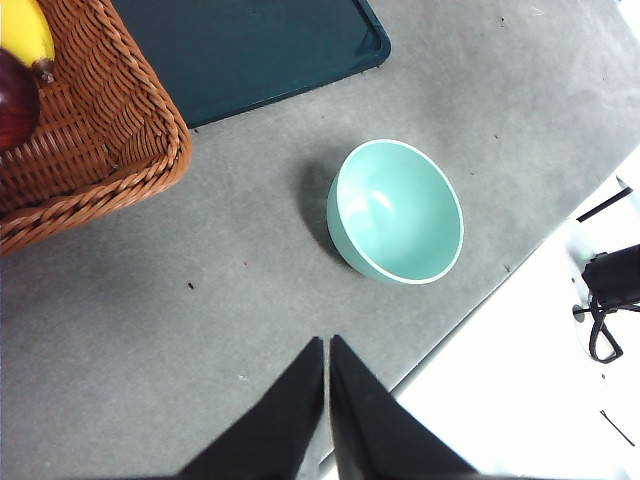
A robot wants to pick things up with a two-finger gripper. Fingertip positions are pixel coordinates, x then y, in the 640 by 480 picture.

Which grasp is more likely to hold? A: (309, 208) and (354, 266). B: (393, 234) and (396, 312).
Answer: B

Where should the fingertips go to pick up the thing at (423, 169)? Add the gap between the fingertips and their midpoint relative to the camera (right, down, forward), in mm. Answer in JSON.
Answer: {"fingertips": [[310, 158], [361, 195]], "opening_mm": 51, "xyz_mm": [7, -51, 365]}

